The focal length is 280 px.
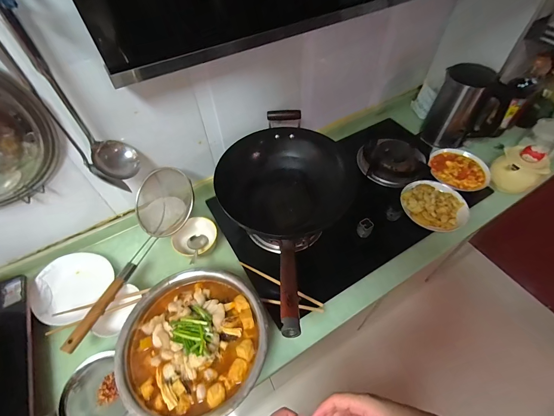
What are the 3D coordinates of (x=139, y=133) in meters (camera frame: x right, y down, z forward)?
(-0.319, -0.173, 0.656)

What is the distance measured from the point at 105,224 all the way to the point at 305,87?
68.8 centimetres

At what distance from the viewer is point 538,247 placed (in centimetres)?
143.8

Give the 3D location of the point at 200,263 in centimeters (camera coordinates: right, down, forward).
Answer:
(-19.5, 14.3, 72.0)

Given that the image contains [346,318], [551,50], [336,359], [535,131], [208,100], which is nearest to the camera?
[346,318]

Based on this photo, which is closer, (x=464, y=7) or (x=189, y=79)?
(x=189, y=79)

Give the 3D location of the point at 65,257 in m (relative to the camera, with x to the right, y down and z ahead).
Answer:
(-0.557, 0.131, 0.741)

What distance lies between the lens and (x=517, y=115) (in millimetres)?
979

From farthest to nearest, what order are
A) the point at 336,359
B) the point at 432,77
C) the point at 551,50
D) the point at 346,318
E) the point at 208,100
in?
the point at 336,359 → the point at 432,77 → the point at 551,50 → the point at 208,100 → the point at 346,318

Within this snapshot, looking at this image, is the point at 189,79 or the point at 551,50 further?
the point at 551,50

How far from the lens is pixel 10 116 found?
0.49m

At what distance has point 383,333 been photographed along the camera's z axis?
4.788ft

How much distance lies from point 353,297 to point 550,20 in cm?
95.1

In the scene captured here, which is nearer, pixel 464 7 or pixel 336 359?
pixel 464 7

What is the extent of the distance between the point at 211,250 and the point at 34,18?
54.8 centimetres

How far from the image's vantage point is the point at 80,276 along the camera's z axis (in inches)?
28.54

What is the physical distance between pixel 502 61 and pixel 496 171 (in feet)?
1.19

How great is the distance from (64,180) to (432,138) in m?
1.13

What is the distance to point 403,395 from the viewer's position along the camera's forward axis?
4.576 ft

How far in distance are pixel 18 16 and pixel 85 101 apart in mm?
152

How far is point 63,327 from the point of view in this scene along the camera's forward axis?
63.4cm

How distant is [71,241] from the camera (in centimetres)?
76.9

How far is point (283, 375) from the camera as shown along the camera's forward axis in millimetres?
1451
